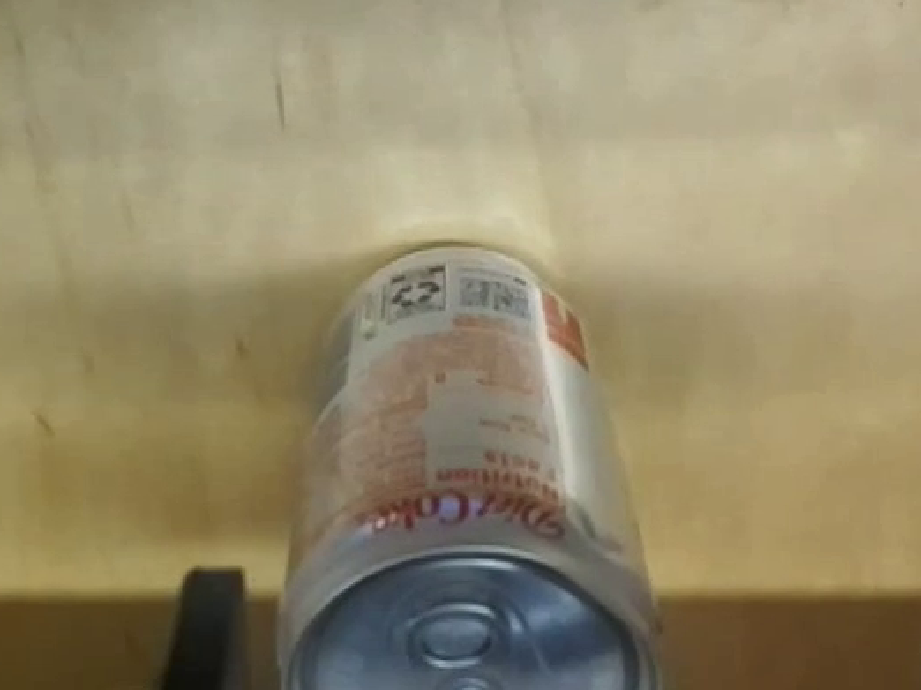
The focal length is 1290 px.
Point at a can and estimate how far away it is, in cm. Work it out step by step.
Location: (470, 678)
Edge pixels: (289, 555), (635, 526)
Apparent size = √((635 - 289)² + (555 - 526)²) = 347 px
True size ≈ 5.1 cm
Depth = focal length · true size / apparent size = 1290 · 5.1 / 347 = 19.0 cm
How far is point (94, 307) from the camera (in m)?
0.269
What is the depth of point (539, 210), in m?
0.254
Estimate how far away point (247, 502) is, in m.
0.293
